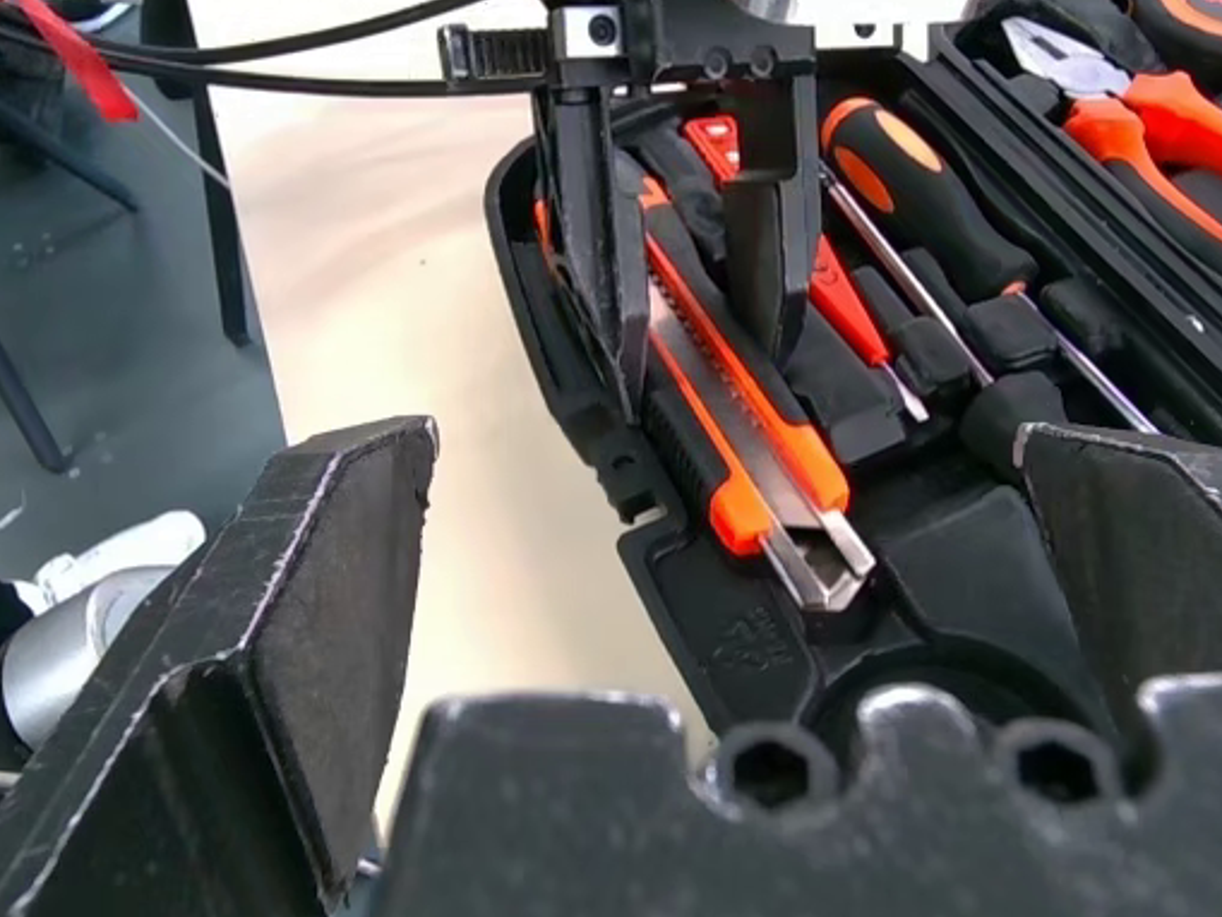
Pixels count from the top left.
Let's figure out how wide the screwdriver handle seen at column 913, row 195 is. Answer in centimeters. around 2 centimeters
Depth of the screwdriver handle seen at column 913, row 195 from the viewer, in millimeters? around 265 millimeters
